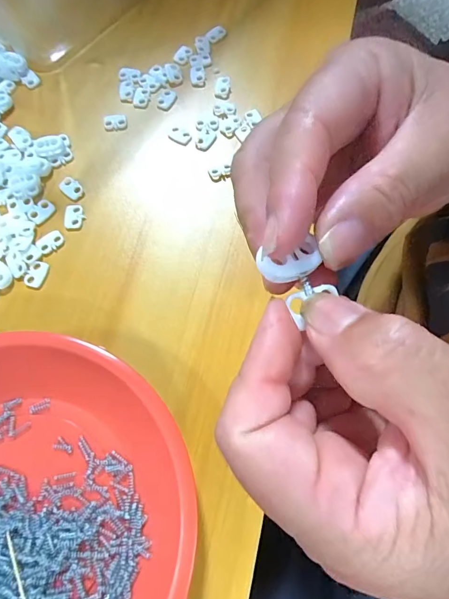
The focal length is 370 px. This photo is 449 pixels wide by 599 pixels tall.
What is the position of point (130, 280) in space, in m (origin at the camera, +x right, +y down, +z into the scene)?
(-0.065, -0.013, 0.257)

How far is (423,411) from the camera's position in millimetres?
84

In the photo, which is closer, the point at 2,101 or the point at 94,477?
the point at 94,477

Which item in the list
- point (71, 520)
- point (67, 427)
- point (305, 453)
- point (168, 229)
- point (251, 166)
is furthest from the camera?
point (168, 229)

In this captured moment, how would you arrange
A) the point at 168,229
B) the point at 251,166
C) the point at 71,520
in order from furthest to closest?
the point at 168,229 > the point at 71,520 > the point at 251,166

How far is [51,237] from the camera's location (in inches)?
10.47

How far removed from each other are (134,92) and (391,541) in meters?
0.337

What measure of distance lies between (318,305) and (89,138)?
0.264 metres

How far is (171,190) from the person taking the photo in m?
0.277

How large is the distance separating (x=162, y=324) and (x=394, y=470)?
179mm

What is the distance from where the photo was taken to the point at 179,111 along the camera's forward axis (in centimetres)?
30.1

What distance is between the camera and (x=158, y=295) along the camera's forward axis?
254 mm

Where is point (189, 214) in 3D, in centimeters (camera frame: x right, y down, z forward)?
(-2.6, -6.2, 27.2)

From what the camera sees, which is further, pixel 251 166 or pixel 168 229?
pixel 168 229

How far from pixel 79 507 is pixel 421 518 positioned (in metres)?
0.188

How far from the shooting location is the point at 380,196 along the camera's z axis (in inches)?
4.49

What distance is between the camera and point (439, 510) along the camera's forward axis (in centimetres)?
8.3

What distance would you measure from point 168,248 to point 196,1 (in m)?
0.274

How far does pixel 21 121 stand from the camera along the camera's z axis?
0.993 ft

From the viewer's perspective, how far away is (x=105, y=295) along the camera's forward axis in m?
0.254

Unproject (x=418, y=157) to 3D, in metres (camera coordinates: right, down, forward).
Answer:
(0.059, -0.044, 0.114)

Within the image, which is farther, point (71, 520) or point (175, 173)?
point (175, 173)

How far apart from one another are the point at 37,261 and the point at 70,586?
0.635 feet
